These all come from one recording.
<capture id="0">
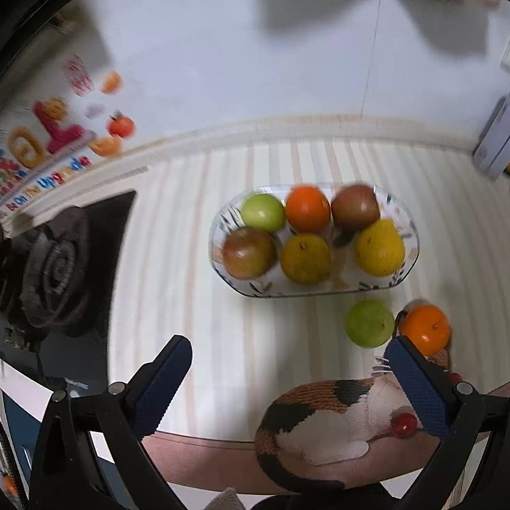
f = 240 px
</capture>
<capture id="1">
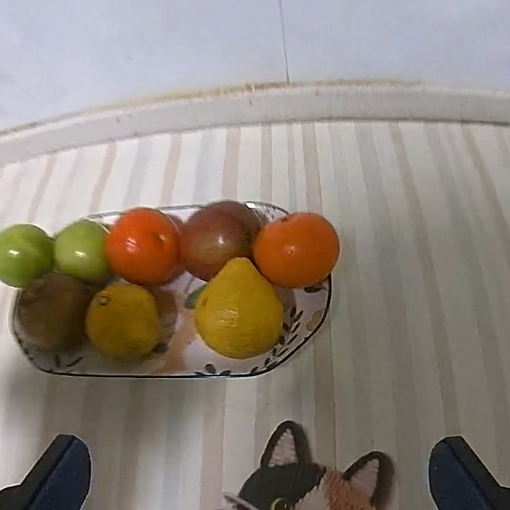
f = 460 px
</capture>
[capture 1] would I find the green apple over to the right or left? Left.
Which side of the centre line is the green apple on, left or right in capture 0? Right.
